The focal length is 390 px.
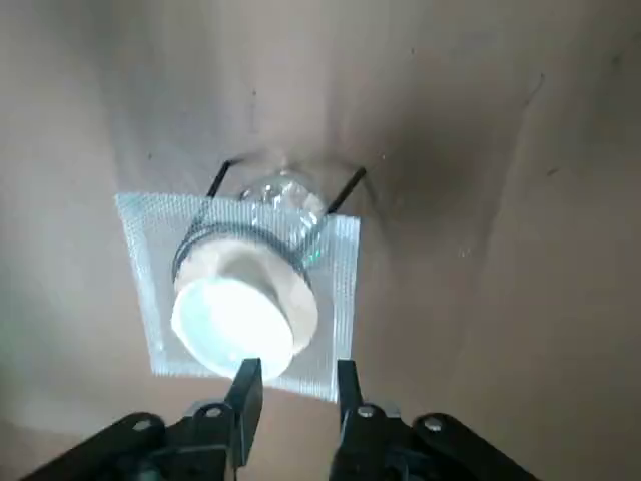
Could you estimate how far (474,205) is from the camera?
300 mm

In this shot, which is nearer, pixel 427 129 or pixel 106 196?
pixel 427 129

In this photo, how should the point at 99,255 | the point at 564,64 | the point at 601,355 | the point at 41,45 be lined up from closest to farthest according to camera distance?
the point at 564,64
the point at 41,45
the point at 601,355
the point at 99,255

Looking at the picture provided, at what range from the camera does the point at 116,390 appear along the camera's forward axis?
0.489 metres

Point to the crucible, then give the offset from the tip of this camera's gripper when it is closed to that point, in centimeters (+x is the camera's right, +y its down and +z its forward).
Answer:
[296,294], offset (-0.4, -2.8, 4.0)

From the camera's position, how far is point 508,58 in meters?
0.250

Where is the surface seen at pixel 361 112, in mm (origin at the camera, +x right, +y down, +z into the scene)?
(29, -94, 282)

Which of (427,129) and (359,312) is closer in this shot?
(427,129)

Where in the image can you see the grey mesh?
(342, 292)

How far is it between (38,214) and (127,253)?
0.310 feet

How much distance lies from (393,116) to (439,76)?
0.040 m

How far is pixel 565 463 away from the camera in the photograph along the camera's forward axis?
0.417 meters

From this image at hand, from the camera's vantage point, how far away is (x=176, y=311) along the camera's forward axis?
197 mm

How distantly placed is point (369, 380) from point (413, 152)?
0.243 m

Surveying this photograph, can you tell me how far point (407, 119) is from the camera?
27.9 cm

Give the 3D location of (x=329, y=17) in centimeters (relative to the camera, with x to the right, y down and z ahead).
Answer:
(0.5, -15.0, 25.7)

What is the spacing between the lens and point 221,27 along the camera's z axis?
0.270 metres

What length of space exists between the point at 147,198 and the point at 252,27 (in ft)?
0.505

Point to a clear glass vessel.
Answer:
(282, 192)

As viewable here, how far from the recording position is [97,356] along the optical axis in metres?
0.463
